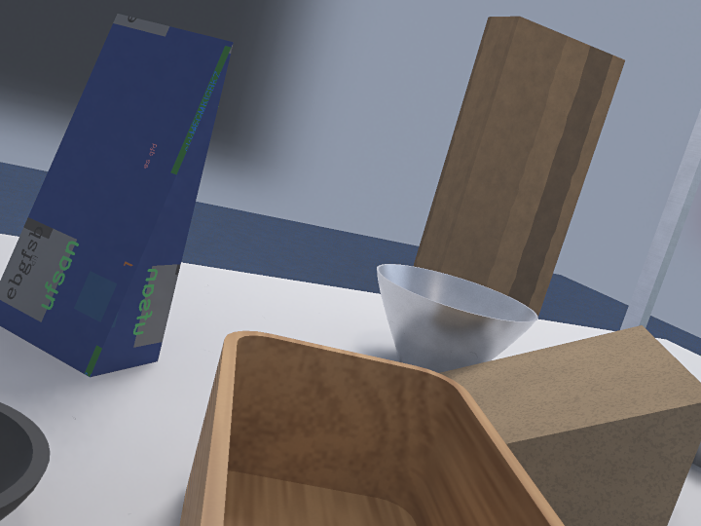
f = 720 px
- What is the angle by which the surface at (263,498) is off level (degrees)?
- 0 degrees
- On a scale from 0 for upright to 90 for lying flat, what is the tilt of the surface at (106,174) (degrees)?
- 15 degrees
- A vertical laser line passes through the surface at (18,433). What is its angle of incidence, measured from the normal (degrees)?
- 72 degrees
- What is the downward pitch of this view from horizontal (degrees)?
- 11 degrees
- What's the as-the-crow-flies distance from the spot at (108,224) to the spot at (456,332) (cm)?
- 22 centimetres
